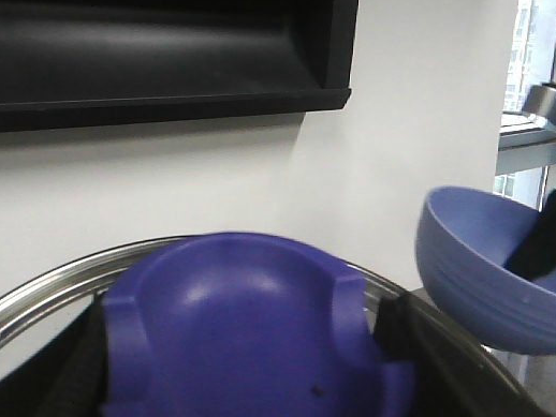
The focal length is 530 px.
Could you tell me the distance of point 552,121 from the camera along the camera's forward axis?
0.402 meters

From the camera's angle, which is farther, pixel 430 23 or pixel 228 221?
pixel 430 23

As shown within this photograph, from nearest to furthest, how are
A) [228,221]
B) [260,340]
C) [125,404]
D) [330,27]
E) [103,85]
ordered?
[125,404] → [260,340] → [103,85] → [330,27] → [228,221]

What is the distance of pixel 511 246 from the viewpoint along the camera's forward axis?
428 mm

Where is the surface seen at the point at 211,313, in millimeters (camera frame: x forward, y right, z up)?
(113, -14, -22)

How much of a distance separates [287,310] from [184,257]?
2.5 centimetres

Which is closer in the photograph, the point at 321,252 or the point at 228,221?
the point at 321,252

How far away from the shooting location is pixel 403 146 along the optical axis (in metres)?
0.743

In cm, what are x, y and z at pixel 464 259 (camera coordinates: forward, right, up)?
(35.8, 12.2, -3.4)

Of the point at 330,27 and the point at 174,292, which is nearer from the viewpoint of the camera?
the point at 174,292

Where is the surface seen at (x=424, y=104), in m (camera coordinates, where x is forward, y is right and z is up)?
(0.743, 0.204, 0.145)

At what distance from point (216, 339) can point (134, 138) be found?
0.448 metres

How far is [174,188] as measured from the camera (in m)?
0.565

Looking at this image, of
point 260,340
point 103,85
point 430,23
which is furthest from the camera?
point 430,23

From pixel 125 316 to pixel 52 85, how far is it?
384 mm

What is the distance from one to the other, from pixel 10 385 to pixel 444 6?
0.752 m

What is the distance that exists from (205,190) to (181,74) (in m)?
0.143

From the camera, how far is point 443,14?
716 millimetres

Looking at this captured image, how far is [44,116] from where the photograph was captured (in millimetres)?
412

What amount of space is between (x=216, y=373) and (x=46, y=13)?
409mm

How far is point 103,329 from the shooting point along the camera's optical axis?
97 millimetres

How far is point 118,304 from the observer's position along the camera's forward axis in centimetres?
9.9

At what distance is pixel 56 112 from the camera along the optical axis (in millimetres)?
415
